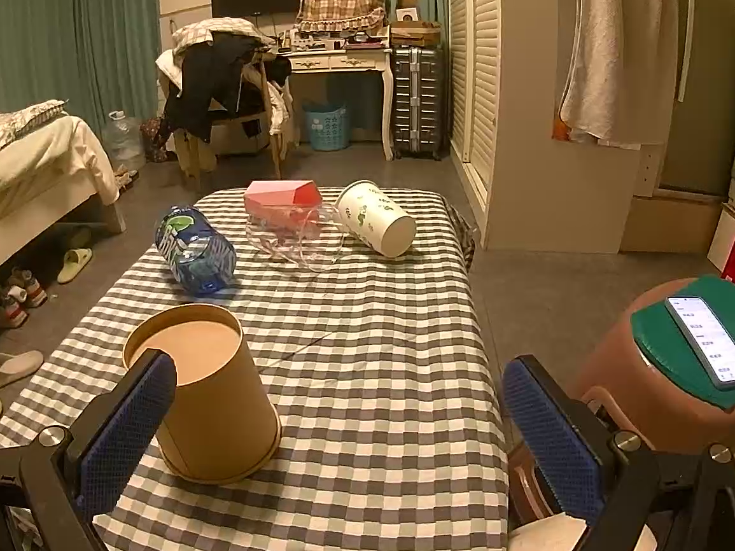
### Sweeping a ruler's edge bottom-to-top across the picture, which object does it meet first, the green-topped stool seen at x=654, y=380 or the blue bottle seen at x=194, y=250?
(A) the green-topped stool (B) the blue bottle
(A) the green-topped stool

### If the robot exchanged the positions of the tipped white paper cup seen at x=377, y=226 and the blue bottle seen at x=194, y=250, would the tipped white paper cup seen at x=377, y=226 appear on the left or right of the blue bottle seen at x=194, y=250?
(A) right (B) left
(B) left

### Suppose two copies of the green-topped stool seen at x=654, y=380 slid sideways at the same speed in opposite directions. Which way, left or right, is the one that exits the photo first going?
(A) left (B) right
(B) right

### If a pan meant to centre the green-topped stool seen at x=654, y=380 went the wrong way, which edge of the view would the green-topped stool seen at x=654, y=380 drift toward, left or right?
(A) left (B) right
(B) right

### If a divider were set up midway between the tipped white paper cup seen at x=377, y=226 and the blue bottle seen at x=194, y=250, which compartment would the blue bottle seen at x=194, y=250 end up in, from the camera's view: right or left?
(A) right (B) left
(B) left

